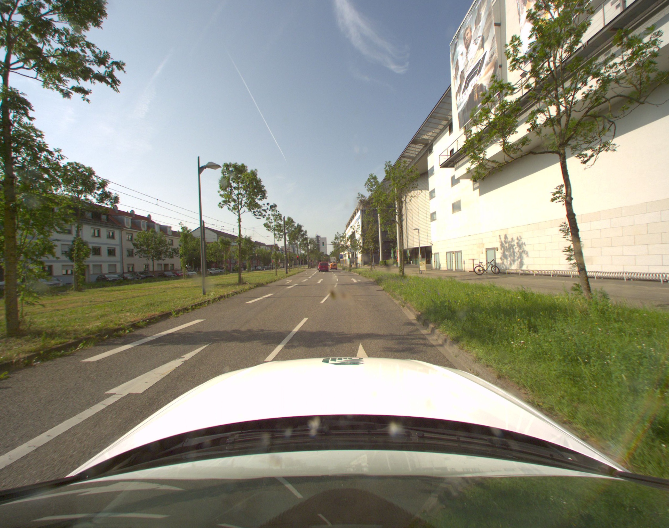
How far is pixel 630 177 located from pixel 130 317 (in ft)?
66.8

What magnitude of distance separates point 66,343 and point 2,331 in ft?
6.02

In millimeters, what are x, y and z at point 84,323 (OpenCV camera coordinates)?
(-5989, 1416, 5891)

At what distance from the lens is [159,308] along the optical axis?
302 inches

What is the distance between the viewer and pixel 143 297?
11.5 meters

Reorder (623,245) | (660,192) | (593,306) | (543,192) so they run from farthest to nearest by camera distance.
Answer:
(543,192)
(623,245)
(660,192)
(593,306)

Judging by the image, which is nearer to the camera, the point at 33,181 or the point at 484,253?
the point at 33,181

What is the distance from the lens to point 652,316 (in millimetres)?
4340

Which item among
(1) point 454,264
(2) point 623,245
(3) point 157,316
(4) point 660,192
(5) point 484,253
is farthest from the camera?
(1) point 454,264

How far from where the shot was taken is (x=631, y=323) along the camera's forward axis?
4193mm

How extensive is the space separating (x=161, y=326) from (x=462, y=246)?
2660 cm

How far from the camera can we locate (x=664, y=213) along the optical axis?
10505 mm

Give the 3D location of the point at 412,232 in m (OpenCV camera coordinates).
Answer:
(13.74, -5.44, 46.70)

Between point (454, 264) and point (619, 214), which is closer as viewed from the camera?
point (619, 214)

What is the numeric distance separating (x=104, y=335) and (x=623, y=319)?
32.4ft

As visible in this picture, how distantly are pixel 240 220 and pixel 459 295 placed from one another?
1570cm

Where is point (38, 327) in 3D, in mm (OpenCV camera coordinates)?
(-6211, 1314, 5163)

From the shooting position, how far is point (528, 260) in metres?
17.7

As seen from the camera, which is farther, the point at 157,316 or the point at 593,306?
the point at 157,316

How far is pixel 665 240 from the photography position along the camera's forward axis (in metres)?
10.5

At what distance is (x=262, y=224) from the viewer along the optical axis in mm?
31508

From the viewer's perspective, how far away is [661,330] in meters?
3.70

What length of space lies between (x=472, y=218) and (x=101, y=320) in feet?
87.1
